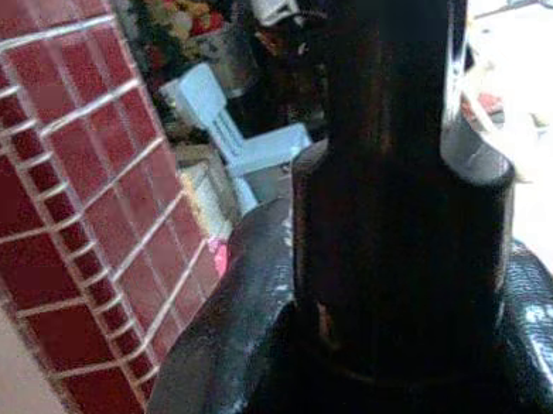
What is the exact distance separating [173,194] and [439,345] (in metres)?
0.471

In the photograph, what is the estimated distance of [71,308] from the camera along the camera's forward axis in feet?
1.256

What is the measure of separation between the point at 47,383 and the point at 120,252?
0.103 metres

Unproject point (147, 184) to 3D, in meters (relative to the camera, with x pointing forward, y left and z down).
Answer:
(0.471, 0.101, -0.018)

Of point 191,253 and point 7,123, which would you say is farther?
point 191,253

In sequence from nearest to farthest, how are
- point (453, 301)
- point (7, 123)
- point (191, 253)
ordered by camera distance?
point (453, 301) → point (7, 123) → point (191, 253)

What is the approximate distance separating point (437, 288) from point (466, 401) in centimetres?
1.4

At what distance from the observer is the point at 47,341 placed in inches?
15.56

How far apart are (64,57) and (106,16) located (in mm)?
90

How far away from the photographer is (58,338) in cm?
39.3

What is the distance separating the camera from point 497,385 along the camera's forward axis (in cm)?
5.9

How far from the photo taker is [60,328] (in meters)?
0.390

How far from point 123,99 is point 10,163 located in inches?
5.39

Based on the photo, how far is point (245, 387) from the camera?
5.6cm

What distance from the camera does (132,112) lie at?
1.548 ft

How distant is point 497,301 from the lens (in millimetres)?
57

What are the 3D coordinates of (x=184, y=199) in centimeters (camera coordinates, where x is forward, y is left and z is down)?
(53.4, 8.2, -0.7)

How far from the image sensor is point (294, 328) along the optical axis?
2.51 inches

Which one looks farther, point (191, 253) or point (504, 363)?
point (191, 253)

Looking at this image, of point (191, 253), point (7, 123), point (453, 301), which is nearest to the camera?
point (453, 301)

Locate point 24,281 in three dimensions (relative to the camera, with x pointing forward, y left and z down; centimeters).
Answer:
(37.7, 15.5, 4.6)

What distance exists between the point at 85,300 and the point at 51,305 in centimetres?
2.2

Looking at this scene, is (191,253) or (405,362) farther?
(191,253)
